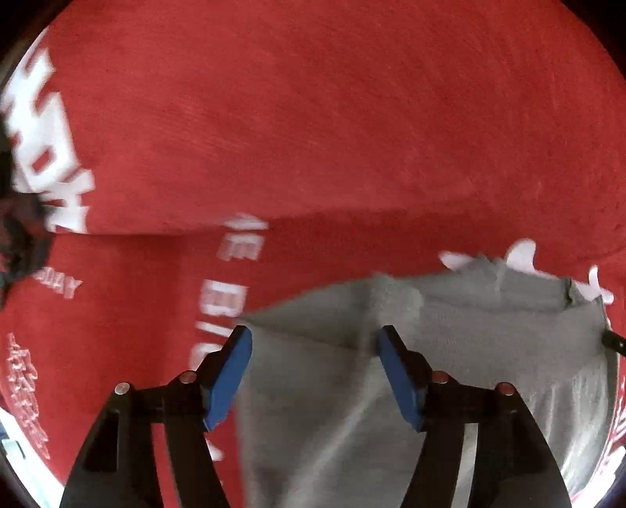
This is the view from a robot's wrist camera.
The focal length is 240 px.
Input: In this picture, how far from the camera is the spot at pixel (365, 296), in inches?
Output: The spot at pixel (365, 296) appears at a camera distance of 5.7 inches.
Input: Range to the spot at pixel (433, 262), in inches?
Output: Relative to the camera, the spot at pixel (433, 262) sits at a depth of 6.7 inches.
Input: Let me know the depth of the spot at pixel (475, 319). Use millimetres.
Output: The distance between the lens and the spot at pixel (475, 319) is 147 millimetres.
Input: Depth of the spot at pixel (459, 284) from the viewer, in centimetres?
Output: The spot at pixel (459, 284) has a depth from the camera of 15.3 centimetres.
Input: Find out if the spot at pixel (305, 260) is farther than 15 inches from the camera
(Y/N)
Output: N
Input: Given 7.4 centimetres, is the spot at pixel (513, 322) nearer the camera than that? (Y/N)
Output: N
